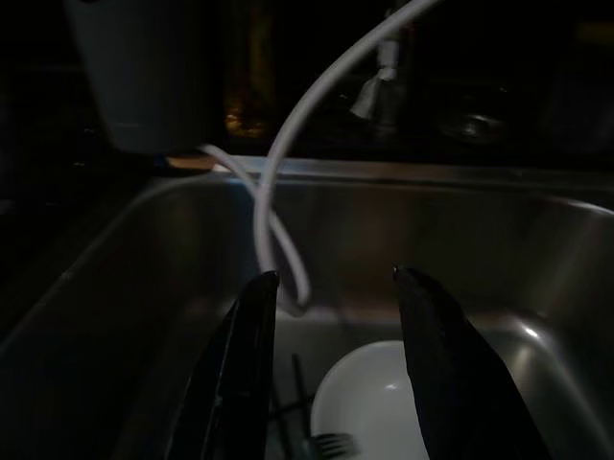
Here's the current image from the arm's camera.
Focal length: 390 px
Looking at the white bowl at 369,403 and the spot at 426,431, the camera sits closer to the spot at 426,431.
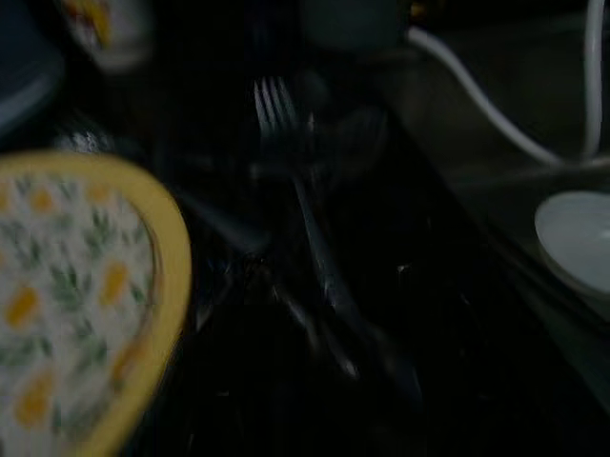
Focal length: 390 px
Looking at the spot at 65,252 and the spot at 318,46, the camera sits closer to the spot at 65,252.
